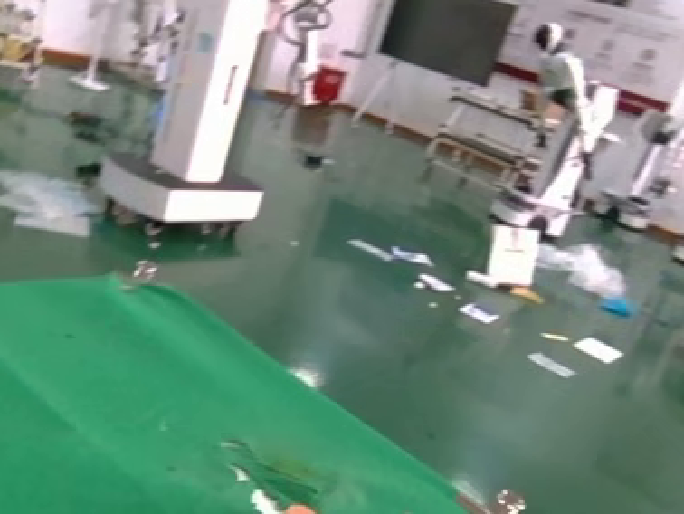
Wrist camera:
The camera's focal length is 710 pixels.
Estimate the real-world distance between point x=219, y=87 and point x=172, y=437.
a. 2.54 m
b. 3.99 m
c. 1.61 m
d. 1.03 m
a
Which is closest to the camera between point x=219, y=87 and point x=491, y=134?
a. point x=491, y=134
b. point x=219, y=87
b
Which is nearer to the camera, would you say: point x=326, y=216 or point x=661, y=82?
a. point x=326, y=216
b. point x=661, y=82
a
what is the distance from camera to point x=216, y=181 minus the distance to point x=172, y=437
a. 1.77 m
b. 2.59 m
b
